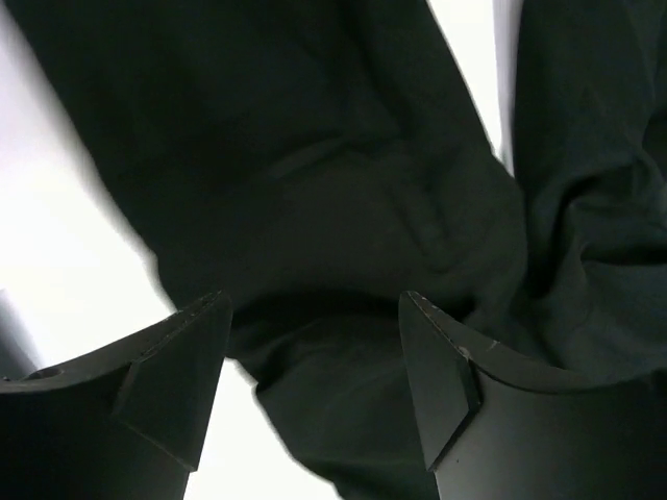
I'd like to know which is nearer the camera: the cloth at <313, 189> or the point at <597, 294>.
The cloth at <313, 189>.

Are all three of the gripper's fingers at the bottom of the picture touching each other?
There are only two gripper fingers in view, and they are apart from each other.

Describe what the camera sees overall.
A very dark, wrinkled piece of fabric lies across a bright white surface and fills most of the view. Parts of the gripper show along the bottom edge. The picture is slightly blurry.

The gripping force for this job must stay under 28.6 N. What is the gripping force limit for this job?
The gripping force must stay under 28.6 N.

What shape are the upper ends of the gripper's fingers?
Tapered, narrowing to a point

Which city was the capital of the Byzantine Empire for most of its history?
Constantinople was its capital for most of its history.

